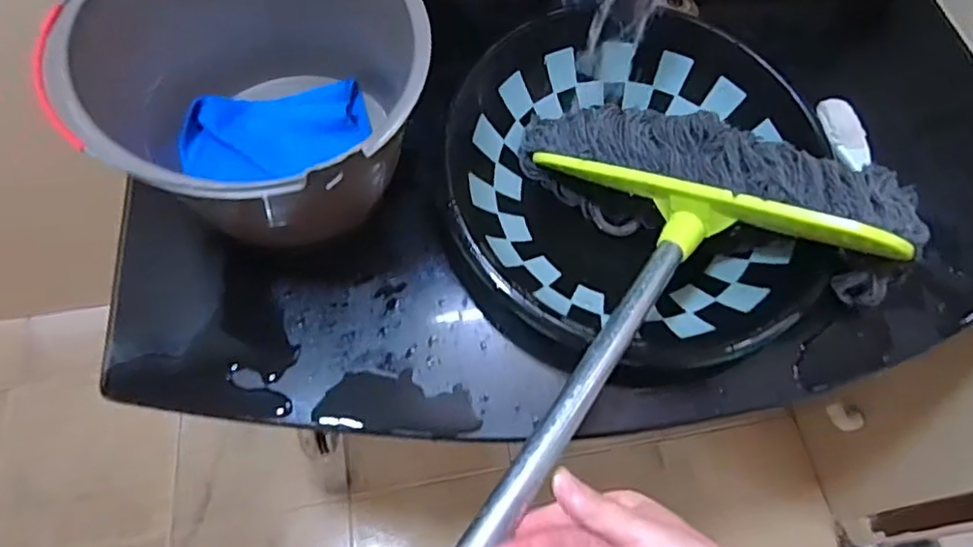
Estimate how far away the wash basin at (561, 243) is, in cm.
68.9
